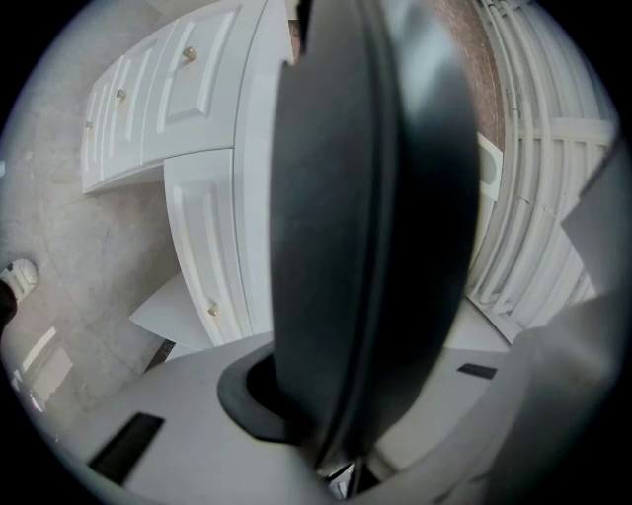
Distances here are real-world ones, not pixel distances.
(1) Please compute the straight-line distance between the point at (214, 334) and the point at (203, 319). No need to be exact. Reply in plain English.
Solution: About 65 mm apart.
(2) whether the point at (205, 346) is farther from the viewer than the point at (214, 334)
Return a boolean.
Solution: true
(3) If I'm looking through this camera, how far away is the point at (218, 165)? No need to be exact. Reply in plain English.
Solution: Looks like 176 mm.
(4) is the camera less than 410 mm away from the point at (241, 207)
Return a boolean.
Solution: true
